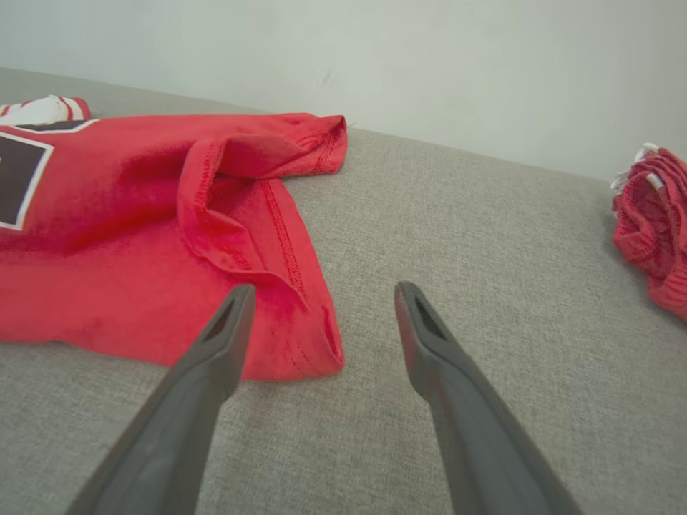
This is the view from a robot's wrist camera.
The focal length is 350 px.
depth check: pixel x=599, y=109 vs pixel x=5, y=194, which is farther pixel x=599, y=109
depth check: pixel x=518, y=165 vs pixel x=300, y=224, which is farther pixel x=518, y=165
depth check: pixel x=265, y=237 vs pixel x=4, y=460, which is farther pixel x=265, y=237
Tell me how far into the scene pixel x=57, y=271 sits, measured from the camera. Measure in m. approx. 0.165 m
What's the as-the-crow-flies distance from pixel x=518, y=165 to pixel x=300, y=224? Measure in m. approx. 0.243 m
